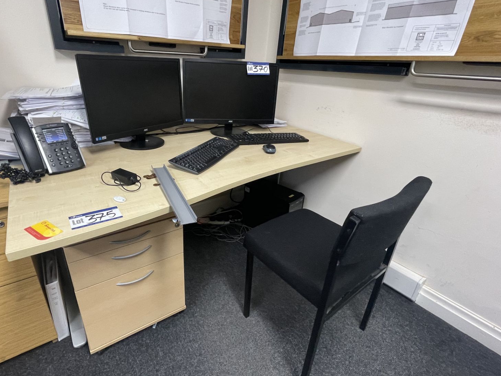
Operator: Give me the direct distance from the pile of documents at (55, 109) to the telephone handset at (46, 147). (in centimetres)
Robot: 19.1
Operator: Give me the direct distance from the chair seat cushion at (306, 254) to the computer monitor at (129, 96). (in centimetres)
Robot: 83.8
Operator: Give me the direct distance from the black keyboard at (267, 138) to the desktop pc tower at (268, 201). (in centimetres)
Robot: 39.7
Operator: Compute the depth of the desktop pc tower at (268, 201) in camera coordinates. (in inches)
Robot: 64.8
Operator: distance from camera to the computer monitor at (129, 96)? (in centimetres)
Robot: 112.8
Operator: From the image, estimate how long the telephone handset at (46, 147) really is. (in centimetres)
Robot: 28.1
